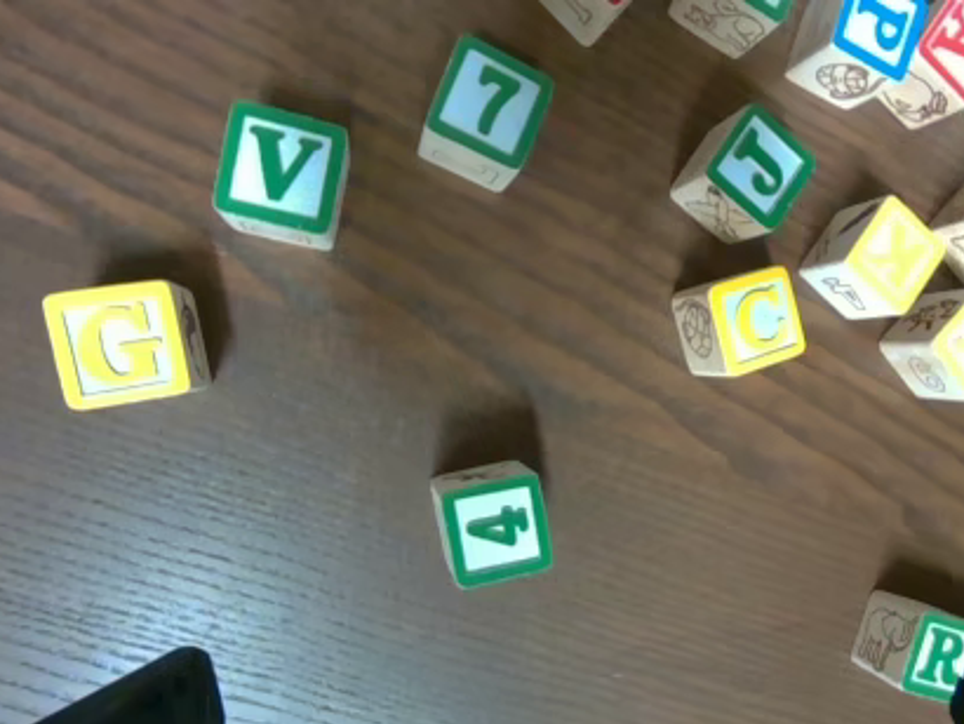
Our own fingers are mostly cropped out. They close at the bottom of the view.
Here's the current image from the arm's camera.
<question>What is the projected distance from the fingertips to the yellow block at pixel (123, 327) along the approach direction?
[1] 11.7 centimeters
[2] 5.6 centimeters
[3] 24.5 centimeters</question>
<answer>[1] 11.7 centimeters</answer>
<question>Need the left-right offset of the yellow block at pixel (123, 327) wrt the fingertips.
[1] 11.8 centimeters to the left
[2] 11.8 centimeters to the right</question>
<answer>[1] 11.8 centimeters to the left</answer>
